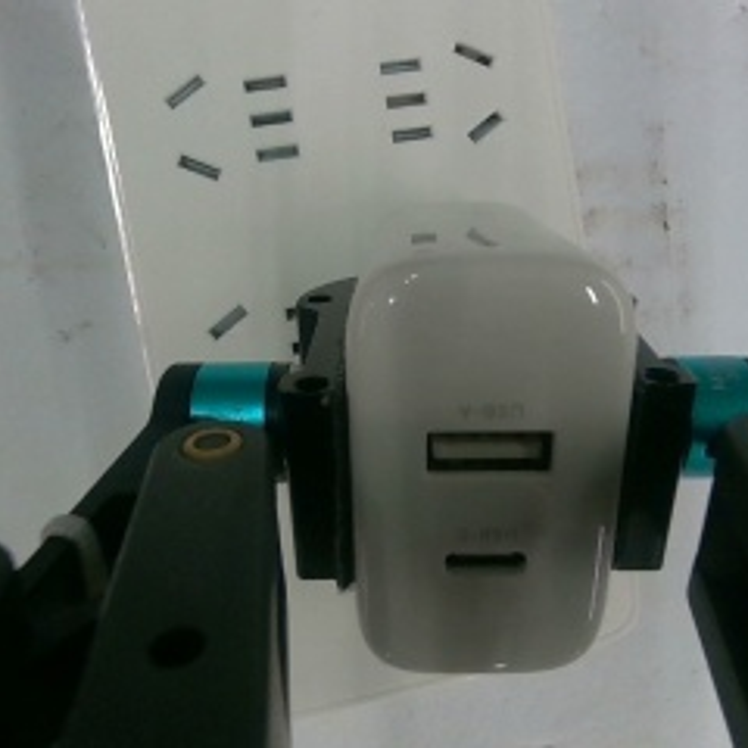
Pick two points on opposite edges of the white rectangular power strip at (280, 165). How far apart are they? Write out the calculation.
True size ≈ 8.4 cm
Edge pixels: (116, 191), (562, 122)
Apparent size = sqrt((562 - 116)^2 + (191 - 122)^2) = 451 px
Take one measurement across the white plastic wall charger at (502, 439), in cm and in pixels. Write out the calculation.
True size ≈ 3.3 cm
Edge pixels: (353, 439), (624, 439)
Apparent size = 624 - 353 = 271 px
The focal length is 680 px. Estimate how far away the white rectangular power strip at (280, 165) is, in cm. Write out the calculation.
Distance from the camera = focal length * true size / apparent size = 680 * 8.4 / 451 = 12.7 cm
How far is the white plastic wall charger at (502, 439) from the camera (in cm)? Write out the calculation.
Distance from the camera = focal length * true size / apparent size = 680 * 3.3 / 271 = 8.3 cm
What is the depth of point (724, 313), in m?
0.169
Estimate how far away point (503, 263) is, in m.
0.077
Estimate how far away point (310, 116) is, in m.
0.124
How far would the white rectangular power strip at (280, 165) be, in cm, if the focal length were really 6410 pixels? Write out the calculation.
Distance from the camera = focal length * true size / apparent size = 6410 * 8.4 / 451 = 119.4 cm
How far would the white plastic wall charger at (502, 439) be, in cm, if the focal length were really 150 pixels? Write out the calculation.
Distance from the camera = focal length * true size / apparent size = 150 * 3.3 / 271 = 1.8 cm
